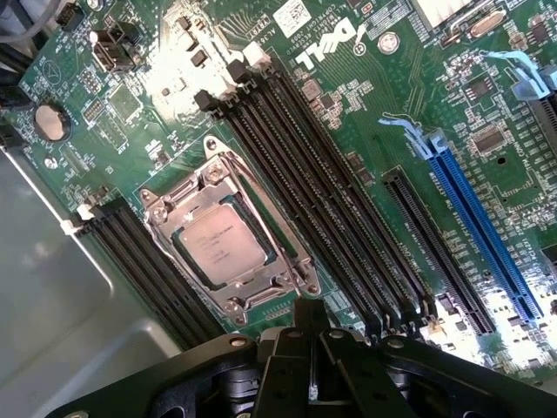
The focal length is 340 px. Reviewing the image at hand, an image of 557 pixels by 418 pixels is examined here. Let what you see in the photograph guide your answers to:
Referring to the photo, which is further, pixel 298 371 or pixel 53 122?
pixel 53 122

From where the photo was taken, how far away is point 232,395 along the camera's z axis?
0.331 ft

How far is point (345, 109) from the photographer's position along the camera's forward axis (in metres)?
0.149

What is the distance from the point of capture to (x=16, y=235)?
19.5cm

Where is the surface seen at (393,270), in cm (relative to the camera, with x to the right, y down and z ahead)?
(5.8, 2.9, 17.0)

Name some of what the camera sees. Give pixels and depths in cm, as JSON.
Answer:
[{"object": "silvery cpu cover", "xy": [185, 206], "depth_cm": 18.5}, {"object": "green motherboard", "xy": [419, 97], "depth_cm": 13.9}]

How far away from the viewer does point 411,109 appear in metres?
0.142

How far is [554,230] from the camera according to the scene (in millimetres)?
143

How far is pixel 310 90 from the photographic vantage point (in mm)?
148

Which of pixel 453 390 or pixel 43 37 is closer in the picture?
pixel 453 390

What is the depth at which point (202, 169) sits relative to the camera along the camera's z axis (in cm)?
17.7

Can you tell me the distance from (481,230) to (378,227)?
43mm

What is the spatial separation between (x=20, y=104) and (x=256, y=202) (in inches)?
5.81

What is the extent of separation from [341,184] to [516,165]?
0.071 meters

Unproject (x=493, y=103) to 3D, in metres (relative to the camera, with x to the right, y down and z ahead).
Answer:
(0.084, -0.043, 0.132)

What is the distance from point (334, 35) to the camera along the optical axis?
140 mm

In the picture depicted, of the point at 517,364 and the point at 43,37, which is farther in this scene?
the point at 43,37

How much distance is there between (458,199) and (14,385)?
0.726 ft
